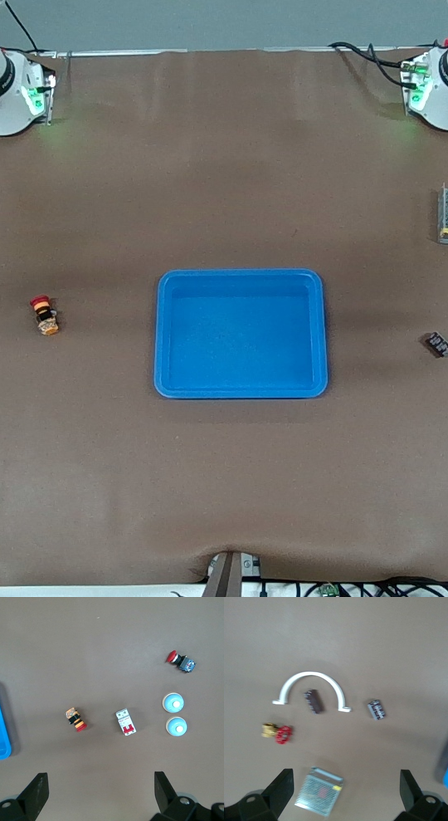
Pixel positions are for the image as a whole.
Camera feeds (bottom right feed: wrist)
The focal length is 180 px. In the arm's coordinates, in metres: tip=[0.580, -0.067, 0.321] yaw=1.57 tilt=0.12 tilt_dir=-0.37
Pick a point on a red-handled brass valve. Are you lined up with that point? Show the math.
Red-handled brass valve: pixel (278, 732)
Where the gripper would land: (359, 710)
Error right in the image: about -0.209 m
Error up in the image: about -0.048 m
Image right, in the arm's axes = (cos(yaw), sin(yaw)) = (cos(1.57), sin(1.57)) = (0.001, 1.000)
Image up, in the arm's axes = (-sin(yaw), cos(yaw)) = (-1.000, 0.001)
Move = error right * image right + error up * image up = -0.209 * (0.001, 1.000) + (-0.048) * (-1.000, 0.001) = (0.048, -0.209) m
Goal = tip + move = (0.580, -0.067) + (0.048, -0.209) = (0.628, -0.276) m
Distance to move = sqrt(0.048^2 + (-0.209)^2) = 0.214 m
Lined up (within 0.02 m)? 0.214 >= 0.02, so no
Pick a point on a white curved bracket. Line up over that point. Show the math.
White curved bracket: pixel (310, 674)
Where the gripper would land: (359, 710)
Error right in the image: about -0.118 m
Error up in the image: about 0.097 m
Image right, in the arm's axes = (cos(yaw), sin(yaw)) = (cos(1.57), sin(1.57)) = (0.001, 1.000)
Image up, in the arm's axes = (-sin(yaw), cos(yaw)) = (-1.000, 0.001)
Move = error right * image right + error up * image up = -0.118 * (0.001, 1.000) + 0.097 * (-1.000, 0.001) = (-0.097, -0.118) m
Goal = tip + move = (0.580, -0.067) + (-0.097, -0.118) = (0.483, -0.185) m
Distance to move = sqrt((-0.097)^2 + (-0.118)^2) = 0.153 m
Already lined up (within 0.02 m)? 0.153 >= 0.02, so no
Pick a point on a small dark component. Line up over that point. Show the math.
Small dark component: pixel (314, 701)
Where the gripper would land: (359, 710)
Error right in the image: about -0.114 m
Error up in the image: about 0.030 m
Image right, in the arm's axes = (cos(yaw), sin(yaw)) = (cos(1.57), sin(1.57)) = (0.001, 1.000)
Image up, in the arm's axes = (-sin(yaw), cos(yaw)) = (-1.000, 0.001)
Move = error right * image right + error up * image up = -0.114 * (0.001, 1.000) + 0.030 * (-1.000, 0.001) = (-0.030, -0.114) m
Goal = tip + move = (0.580, -0.067) + (-0.030, -0.114) = (0.550, -0.181) m
Distance to move = sqrt((-0.030)^2 + (-0.114)^2) = 0.118 m
Already lined up (within 0.02 m)? 0.118 >= 0.02, so no
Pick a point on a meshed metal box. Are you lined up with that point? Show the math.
Meshed metal box: pixel (319, 791)
Where the gripper would land: (359, 710)
Error right in the image: about -0.114 m
Error up in the image: about -0.227 m
Image right, in the arm's axes = (cos(yaw), sin(yaw)) = (cos(1.57), sin(1.57)) = (0.001, 1.000)
Image up, in the arm's axes = (-sin(yaw), cos(yaw)) = (-1.000, 0.001)
Move = error right * image right + error up * image up = -0.114 * (0.001, 1.000) + (-0.227) * (-1.000, 0.001) = (0.227, -0.114) m
Goal = tip + move = (0.580, -0.067) + (0.227, -0.114) = (0.807, -0.181) m
Distance to move = sqrt(0.227^2 + (-0.114)^2) = 0.254 m
Lined up (within 0.02 m)? 0.254 >= 0.02, so no
